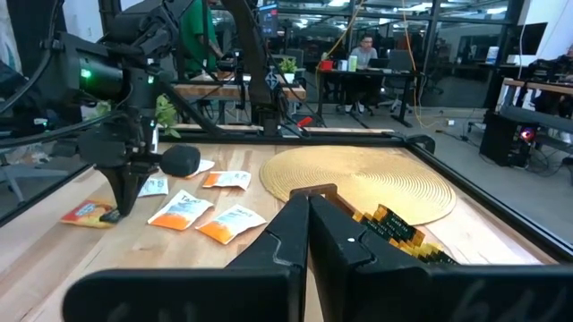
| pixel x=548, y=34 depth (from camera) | 337.5 cm |
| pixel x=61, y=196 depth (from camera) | 47.0 cm |
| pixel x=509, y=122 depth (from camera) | 282.9 cm |
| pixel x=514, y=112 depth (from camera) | 290.4 cm |
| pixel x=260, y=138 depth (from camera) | 75.9 cm |
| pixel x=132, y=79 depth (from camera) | 37.2 cm |
